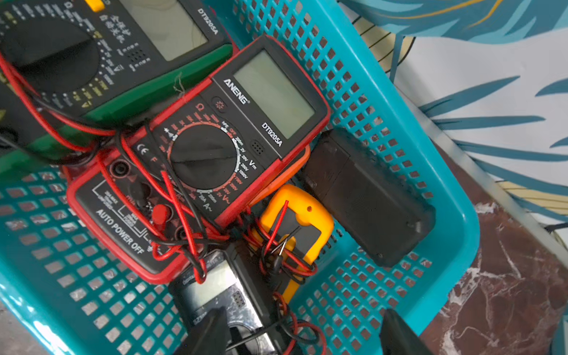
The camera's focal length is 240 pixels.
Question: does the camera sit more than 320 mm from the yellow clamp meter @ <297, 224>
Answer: Nope.

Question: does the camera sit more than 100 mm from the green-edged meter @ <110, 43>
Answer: Yep.

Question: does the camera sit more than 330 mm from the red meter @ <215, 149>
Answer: Nope.

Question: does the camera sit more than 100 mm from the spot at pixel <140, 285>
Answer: Yep.

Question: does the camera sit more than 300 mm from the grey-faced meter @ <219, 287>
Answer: Nope.

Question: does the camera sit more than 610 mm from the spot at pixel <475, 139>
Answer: Nope.

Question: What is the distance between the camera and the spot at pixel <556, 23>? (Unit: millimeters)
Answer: 176

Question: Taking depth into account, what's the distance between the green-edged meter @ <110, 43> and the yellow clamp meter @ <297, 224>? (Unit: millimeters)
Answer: 182

